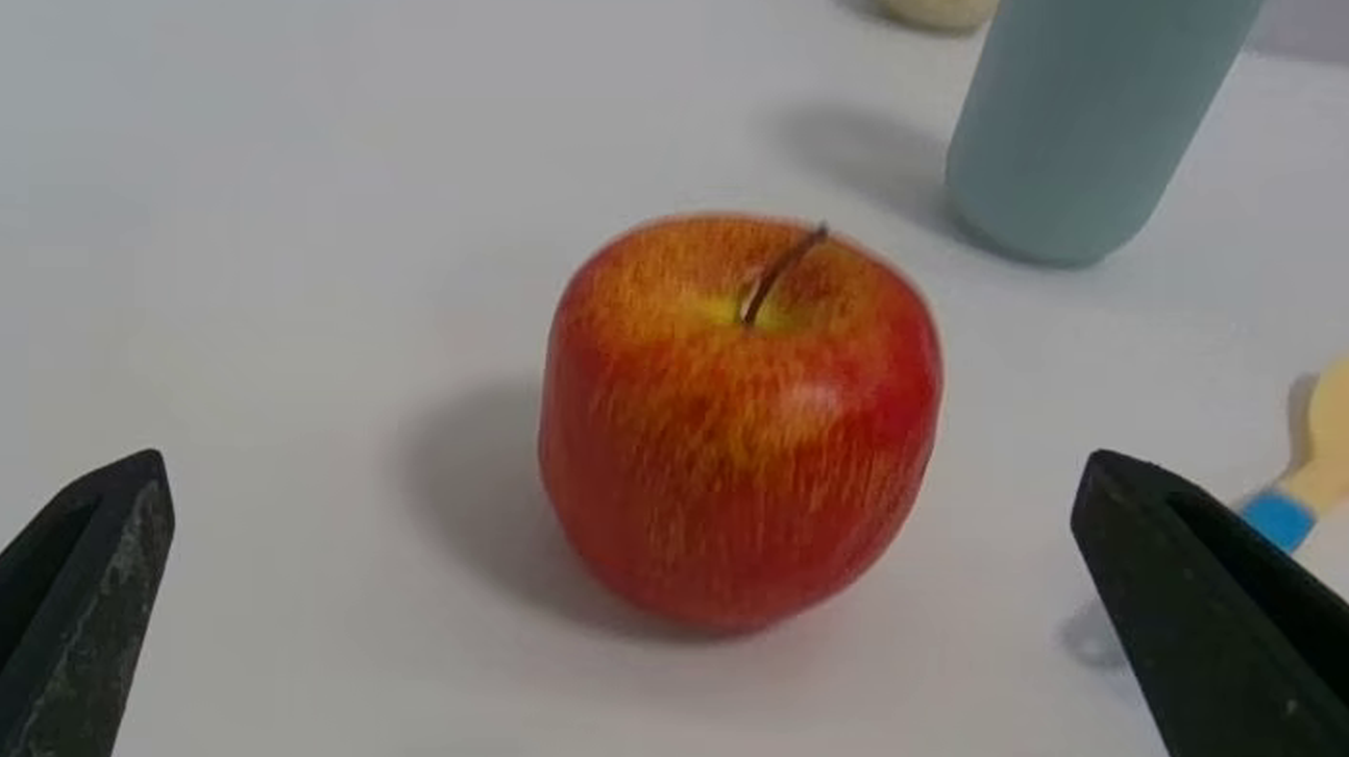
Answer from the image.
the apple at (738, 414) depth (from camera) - 21.1 centimeters
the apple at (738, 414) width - 7.2 centimeters
